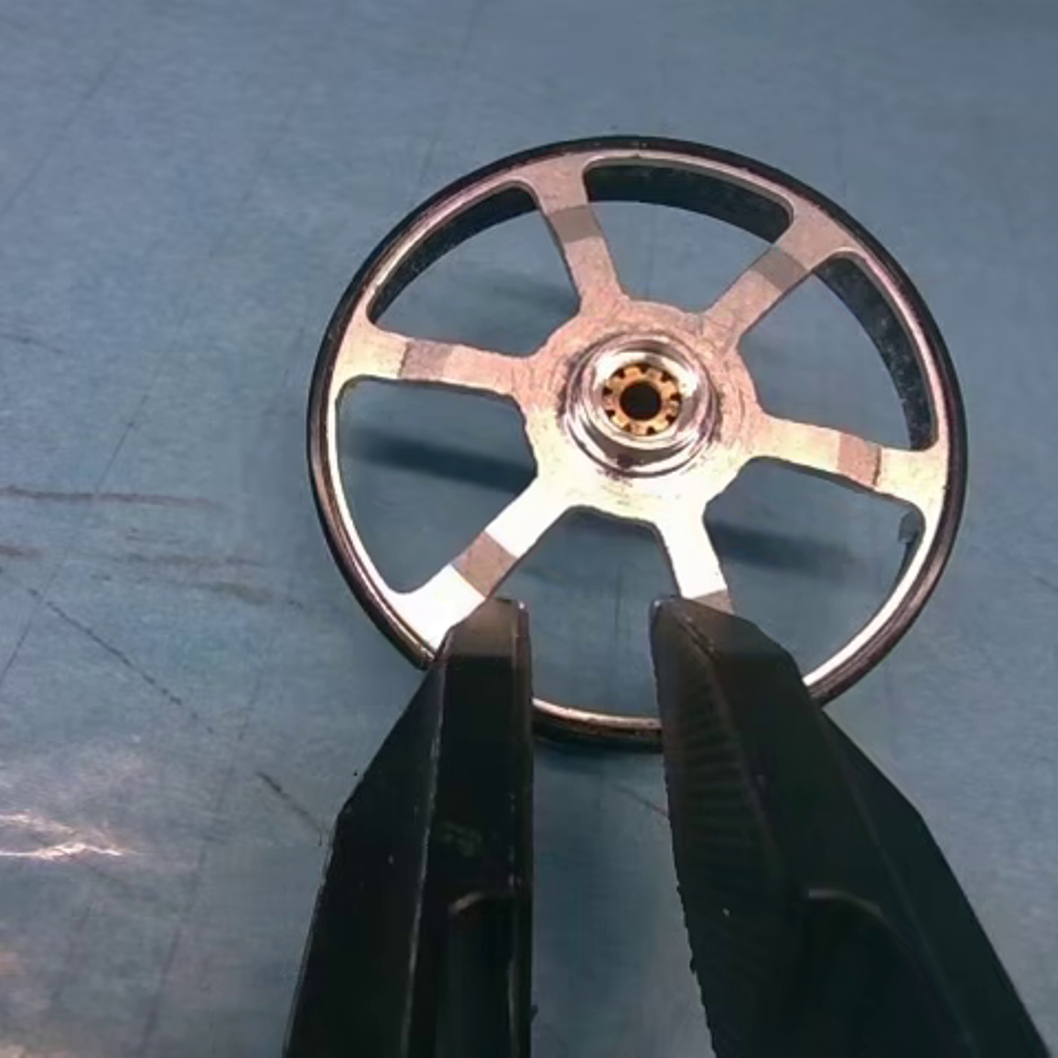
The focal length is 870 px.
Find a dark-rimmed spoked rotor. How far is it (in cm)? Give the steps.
Position in the image: (638, 397)
Opposite edges: (315, 379), (964, 443)
Size in pixels = sqrt((964 - 315)^2 + (443 - 379)^2) = 652 px
Actual size ≈ 8.4 cm
Depth = focal length * actual size / size in pixels = 870 * 8.4 / 652 = 11.2 cm
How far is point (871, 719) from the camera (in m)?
0.13
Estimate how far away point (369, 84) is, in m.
0.20
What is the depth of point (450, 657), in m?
0.09
